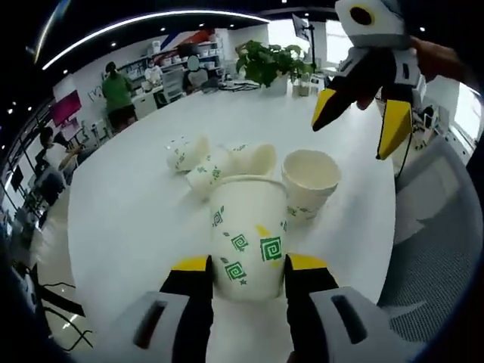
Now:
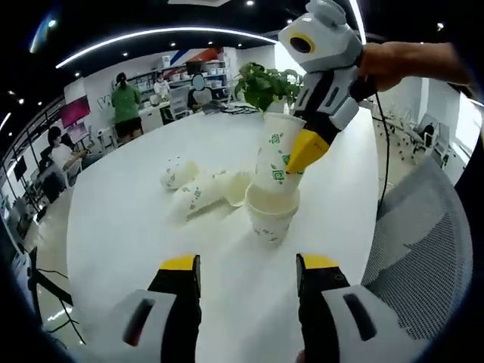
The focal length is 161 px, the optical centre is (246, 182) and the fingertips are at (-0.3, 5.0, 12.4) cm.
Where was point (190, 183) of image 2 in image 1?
[206, 162]
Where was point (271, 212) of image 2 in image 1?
[314, 188]
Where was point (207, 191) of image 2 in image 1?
[226, 170]
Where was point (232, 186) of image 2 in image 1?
[255, 161]
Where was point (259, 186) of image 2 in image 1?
[301, 159]
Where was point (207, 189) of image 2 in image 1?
[226, 167]
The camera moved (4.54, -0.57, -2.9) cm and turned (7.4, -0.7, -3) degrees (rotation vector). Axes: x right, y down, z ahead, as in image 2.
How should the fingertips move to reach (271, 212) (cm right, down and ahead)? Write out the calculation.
In image 1: (314, 188)
Lens distortion: too large to triangulate
Depth: about 19.3 cm
Right of the camera = (x - centre x) * depth / focal length = (271 - 246) * 19.3 / 161 = 3.0 cm
Down from the camera = (y - centre y) * depth / focal length = (212 - 182) * 19.3 / 161 = 3.6 cm
Offset = (right, down, depth) - fingertips = (3.0, 3.6, 19.3) - (-0.3, 5.0, 12.4) = (3.3, -1.4, 6.9) cm
Is that point where the fingertips would close? no
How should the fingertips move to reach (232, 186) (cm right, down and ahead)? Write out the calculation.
In image 1: (255, 161)
Lens distortion: small
Corrected for the turn = (255, 161) rotated by (-7.4, 0.7, 3) degrees = (257, 182)
Parallax in x = 257 - 232 = 25 px
Pixels from centre = 257 - 246 = 11 px
Depth = (focal length * move right - pixels from centre * move ahead) / parallax = (161 * 4.54 - 11 * (-2.9)) / 25 = (730.94 - (-31.9)) / 25 = 762.84 / 25 = 30.5 cm
Right of the camera = (x - centre x) * depth / focal length = (232 - 246) * 30.5 / 161 = -2.7 cm
Down from the camera = (y - centre y) * depth / focal length = (186 - 182) * 30.5 / 161 = 0.8 cm
Offset = (right, down, depth) - fingertips = (-2.7, 0.8, 30.5) - (-0.3, 5.0, 12.4) = (-2.4, -4.2, 18.1) cm
Is that point where the fingertips would close? no
